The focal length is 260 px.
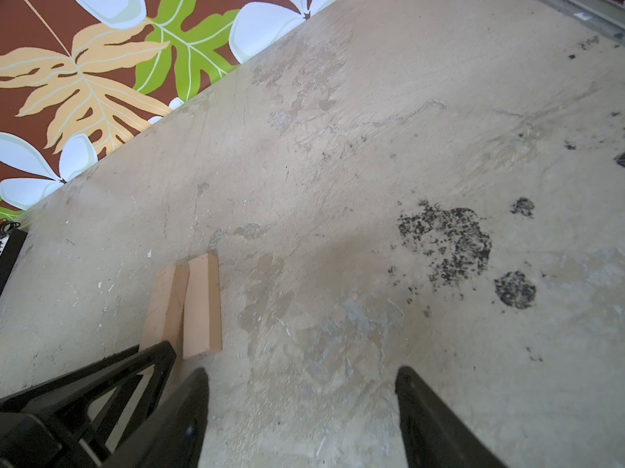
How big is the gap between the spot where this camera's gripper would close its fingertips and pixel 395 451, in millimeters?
86

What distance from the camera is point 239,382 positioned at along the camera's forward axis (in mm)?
182

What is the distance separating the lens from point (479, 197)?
17.6 centimetres

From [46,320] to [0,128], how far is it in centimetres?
30.4

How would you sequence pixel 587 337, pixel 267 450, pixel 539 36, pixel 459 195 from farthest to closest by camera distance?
pixel 539 36
pixel 459 195
pixel 267 450
pixel 587 337

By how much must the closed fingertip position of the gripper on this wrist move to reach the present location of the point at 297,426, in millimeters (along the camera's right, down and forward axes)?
(-4, 59, 65)

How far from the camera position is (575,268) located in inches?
5.69

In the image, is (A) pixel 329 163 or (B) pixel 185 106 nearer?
(A) pixel 329 163

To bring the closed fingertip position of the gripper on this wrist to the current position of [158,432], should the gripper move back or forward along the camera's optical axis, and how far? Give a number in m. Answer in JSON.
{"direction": "back", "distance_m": 0.031}

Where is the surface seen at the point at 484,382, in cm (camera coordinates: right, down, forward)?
(8.7, 7.1, 13.8)

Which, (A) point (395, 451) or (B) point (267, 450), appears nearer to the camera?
(A) point (395, 451)

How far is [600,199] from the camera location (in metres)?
0.153

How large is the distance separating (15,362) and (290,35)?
19.45 inches

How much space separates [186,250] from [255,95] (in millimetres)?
193

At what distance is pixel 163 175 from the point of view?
1.060 ft

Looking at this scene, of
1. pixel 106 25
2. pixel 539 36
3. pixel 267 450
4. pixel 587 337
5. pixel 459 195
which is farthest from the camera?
pixel 106 25

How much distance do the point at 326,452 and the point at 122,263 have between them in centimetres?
26.9

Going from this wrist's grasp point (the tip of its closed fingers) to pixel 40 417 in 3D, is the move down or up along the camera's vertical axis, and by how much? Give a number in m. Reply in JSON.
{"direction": "down", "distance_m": 0.026}

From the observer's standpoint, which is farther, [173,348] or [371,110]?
[371,110]

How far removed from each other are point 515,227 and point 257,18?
394mm

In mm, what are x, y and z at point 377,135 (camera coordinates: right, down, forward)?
(55, -79, 227)

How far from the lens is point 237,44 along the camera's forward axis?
1.246 ft

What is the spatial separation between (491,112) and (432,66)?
7.2 centimetres

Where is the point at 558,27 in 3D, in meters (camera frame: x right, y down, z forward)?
(0.185, -0.146, 0.206)

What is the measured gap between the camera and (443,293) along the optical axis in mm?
161

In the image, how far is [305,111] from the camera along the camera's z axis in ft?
0.896

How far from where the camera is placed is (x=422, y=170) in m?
0.198
